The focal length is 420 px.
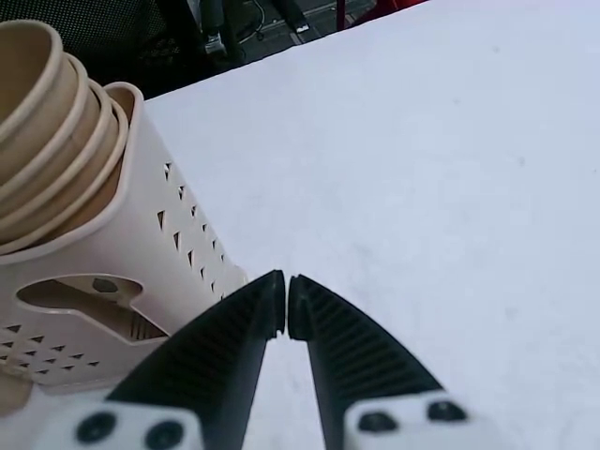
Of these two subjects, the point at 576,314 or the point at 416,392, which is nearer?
the point at 416,392

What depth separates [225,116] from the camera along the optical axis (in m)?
0.392

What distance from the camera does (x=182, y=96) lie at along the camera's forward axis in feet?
1.385

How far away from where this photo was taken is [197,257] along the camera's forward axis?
20.7 cm

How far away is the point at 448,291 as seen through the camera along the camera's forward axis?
26.2 centimetres

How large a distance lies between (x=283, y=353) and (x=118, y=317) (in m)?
0.097

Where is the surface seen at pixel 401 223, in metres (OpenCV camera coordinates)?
(0.074, 0.003, 0.293)

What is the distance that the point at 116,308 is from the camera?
21.4 centimetres

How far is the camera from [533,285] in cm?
25.5

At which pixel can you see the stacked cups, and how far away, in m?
(47, 130), 0.123 m

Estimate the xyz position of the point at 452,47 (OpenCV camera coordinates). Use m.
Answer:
(0.141, -0.154, 0.383)

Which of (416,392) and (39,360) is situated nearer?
(416,392)

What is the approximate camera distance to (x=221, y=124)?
1.270 ft

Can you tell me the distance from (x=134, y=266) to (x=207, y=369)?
8.1 cm

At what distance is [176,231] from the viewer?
0.604 ft

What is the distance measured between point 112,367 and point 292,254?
0.432 ft

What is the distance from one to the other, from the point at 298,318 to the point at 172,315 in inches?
3.76

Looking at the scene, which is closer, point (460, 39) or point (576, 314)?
point (576, 314)
